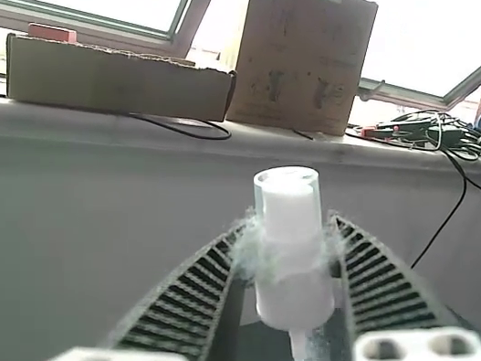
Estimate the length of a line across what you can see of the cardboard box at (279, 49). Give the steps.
True span ≈ 18.6 cm
Edges: (233, 37), (361, 70)
Span in the image = √((361 − 233)² + (70 − 37)²) = 132 px
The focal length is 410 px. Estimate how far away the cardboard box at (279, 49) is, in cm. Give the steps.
Distance = focal length × true span / span in the image = 410 × 18.6 / 132 = 57.8 cm
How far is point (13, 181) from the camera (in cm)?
36.6
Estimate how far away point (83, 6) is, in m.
0.88
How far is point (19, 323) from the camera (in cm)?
39.7
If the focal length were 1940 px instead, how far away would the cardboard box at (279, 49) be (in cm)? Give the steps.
Distance = focal length × true span / span in the image = 1940 × 18.6 / 132 = 273.4 cm
